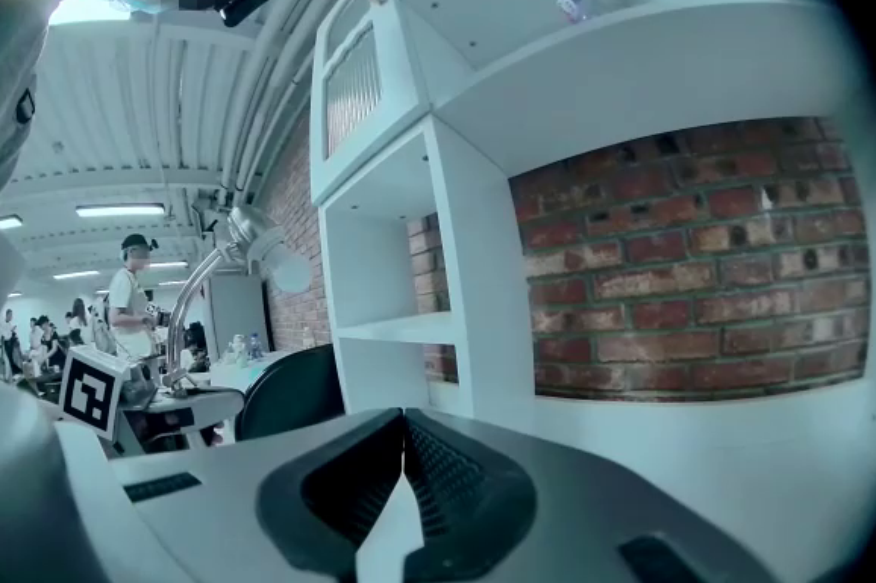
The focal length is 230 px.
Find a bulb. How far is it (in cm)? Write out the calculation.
Pixel: (290, 268)
Opposite edges: (270, 250), (309, 289)
Size in pixels = sqrt((309 - 270)**2 + (289 - 250)**2) = 55 px
Physical size ~ 6.4 cm
Distance from the camera = focal length * physical size / size in pixels = 230 * 6.4 / 55 = 26.8 cm
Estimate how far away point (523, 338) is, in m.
0.337
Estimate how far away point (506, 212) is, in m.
0.337
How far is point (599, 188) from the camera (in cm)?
32.1
